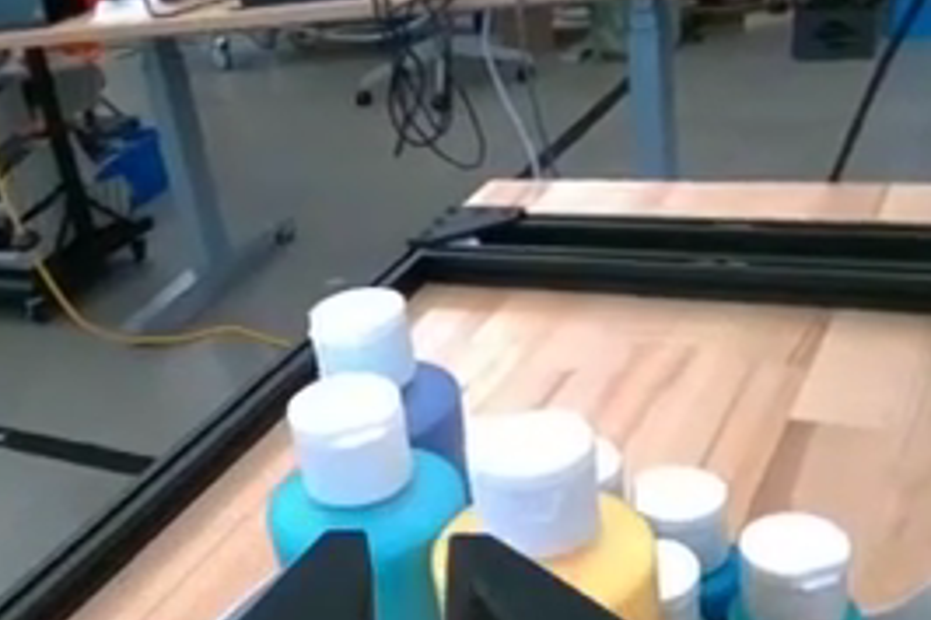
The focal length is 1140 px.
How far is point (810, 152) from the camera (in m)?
3.029
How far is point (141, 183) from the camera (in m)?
3.514
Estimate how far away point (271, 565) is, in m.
0.504
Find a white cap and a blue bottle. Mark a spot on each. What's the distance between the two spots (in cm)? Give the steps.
White cap: pixel (344, 418), depth: about 26.6 cm
Blue bottle: pixel (376, 488), depth: about 26.8 cm
Offset in the image plane: about 1.8 cm
Depth offset = 26.8 - 26.6 = 0.2 cm
Distance = sqrt(offset in the image plane^2 + depth offset^2) = sqrt(1.8^2 + 0.2^2) = 1.8 cm
